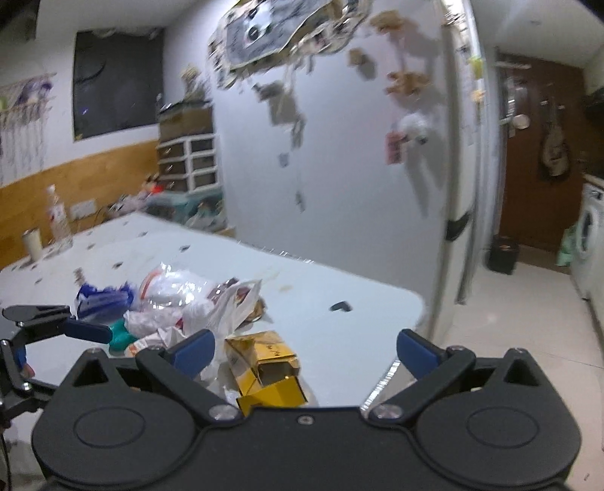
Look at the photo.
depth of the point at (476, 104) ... 0.89 m
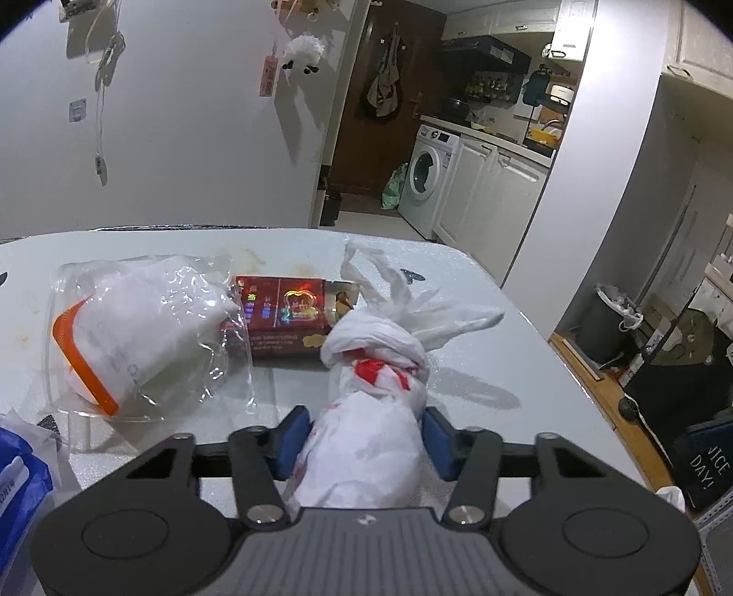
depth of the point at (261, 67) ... 0.58 m
